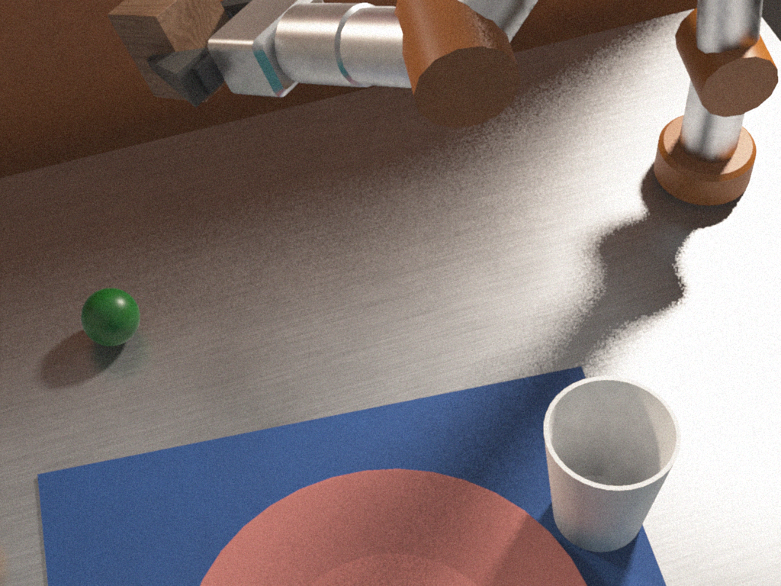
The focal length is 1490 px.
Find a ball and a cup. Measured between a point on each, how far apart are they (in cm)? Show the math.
Ball: at (110, 317), depth ≈ 107.3 cm
Cup: at (608, 452), depth ≈ 100.1 cm
Gap in the image plane ≈ 36.0 cm
Depth gap = 107.3 − 100.1 = 7.2 cm
Total distance = √(gap in the image plane² + depth gap²) = √(36.0² + 7.2²) = 36.7 cm
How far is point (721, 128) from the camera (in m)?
1.135
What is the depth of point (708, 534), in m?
0.996
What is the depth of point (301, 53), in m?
0.882
